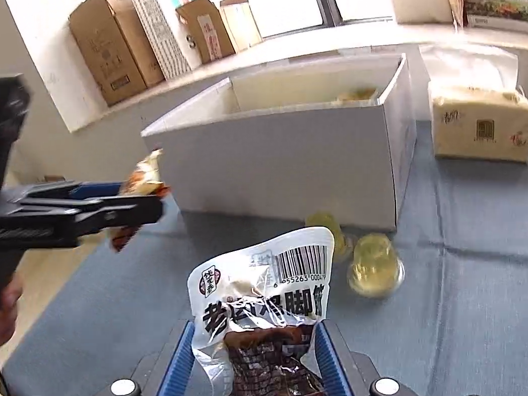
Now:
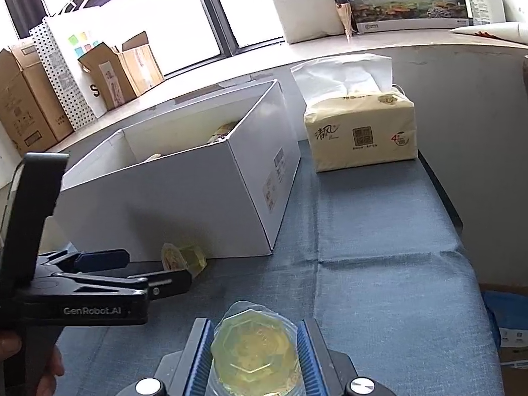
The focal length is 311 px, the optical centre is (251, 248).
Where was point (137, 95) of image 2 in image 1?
[236, 51]
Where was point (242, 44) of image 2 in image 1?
[345, 17]
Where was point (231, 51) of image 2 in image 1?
[334, 22]
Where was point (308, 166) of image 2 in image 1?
[425, 149]
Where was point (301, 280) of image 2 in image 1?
[426, 261]
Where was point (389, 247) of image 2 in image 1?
[508, 245]
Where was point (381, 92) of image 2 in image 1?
[505, 89]
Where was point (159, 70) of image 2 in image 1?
[258, 31]
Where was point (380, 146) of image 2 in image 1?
[499, 143]
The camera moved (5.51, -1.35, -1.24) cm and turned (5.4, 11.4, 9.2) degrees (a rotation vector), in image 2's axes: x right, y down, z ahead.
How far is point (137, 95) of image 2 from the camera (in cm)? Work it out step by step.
Same point in image 1: (236, 51)
Lens distortion: too large to triangulate
Depth ≈ 80.6 cm
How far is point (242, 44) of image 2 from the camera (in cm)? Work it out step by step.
Same point in image 1: (345, 17)
Lens distortion: too large to triangulate
Depth ≈ 88.0 cm
